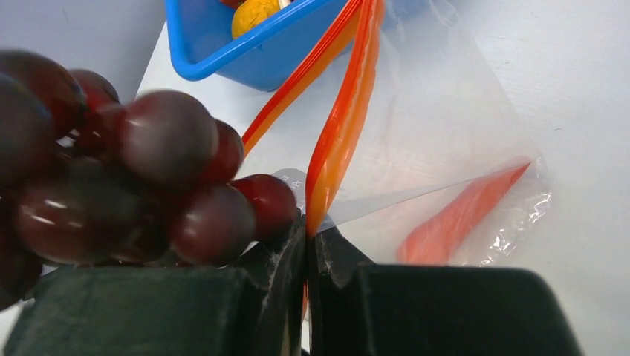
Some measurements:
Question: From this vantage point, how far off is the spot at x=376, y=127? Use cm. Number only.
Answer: 35.7

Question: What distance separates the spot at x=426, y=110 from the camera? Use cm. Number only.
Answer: 34.4

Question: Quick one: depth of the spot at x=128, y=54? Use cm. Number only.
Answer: 57.7

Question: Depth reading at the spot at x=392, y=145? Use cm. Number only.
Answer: 34.8

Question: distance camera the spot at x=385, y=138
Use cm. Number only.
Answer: 35.1

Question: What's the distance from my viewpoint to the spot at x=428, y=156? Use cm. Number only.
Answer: 33.4

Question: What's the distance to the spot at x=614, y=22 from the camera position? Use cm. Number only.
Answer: 28.3

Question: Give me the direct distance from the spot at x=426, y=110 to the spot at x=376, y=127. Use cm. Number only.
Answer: 5.6

